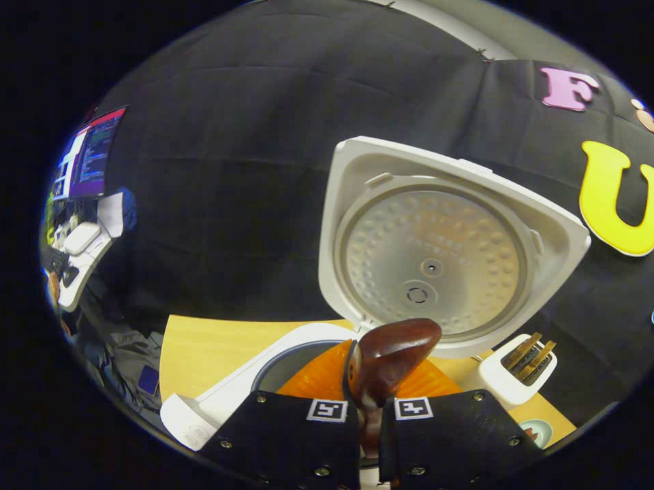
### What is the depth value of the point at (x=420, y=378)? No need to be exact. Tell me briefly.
Around 3 inches.

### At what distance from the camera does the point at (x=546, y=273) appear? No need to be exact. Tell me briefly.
Looks like 4 inches.

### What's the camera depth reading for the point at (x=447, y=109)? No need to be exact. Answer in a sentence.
The camera is 21 inches from the point at (x=447, y=109).

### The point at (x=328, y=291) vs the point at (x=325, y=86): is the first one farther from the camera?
Nope.

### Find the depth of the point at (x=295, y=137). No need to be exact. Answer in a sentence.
It's roughly 26 inches from the lens.

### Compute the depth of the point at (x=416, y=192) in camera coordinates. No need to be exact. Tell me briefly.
About 6 inches from the camera.

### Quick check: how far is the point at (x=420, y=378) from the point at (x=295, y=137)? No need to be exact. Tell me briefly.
Estimated: 31 inches.

